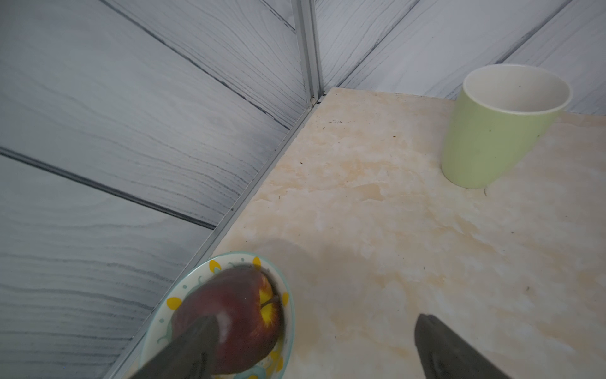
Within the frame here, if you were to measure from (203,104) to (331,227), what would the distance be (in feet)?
0.716

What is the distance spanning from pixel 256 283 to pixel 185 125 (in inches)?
8.15

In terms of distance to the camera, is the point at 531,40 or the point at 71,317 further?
the point at 531,40

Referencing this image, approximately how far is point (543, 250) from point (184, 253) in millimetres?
406

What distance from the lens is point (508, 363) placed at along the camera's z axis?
160 millimetres

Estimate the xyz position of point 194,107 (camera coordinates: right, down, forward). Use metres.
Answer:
(-0.142, -0.104, 0.262)

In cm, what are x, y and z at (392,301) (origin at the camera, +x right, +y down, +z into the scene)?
(7.7, 8.9, 19.5)

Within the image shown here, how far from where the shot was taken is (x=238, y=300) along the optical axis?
144mm

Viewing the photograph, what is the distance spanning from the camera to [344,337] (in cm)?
18.5

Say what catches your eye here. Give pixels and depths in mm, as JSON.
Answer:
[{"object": "flower-rimmed plate", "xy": [172, 302], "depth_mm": 170}, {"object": "dark red apple", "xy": [236, 305], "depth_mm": 142}]

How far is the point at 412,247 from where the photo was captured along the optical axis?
22.0 cm

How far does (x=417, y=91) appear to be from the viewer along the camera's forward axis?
37.8 cm

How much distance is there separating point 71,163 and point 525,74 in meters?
0.418

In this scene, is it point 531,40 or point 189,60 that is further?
point 531,40

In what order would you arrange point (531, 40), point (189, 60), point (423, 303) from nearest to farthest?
point (423, 303) < point (189, 60) < point (531, 40)

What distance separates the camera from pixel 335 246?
23.3cm

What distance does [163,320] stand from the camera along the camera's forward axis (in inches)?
6.45

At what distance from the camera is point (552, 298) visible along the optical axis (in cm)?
17.9
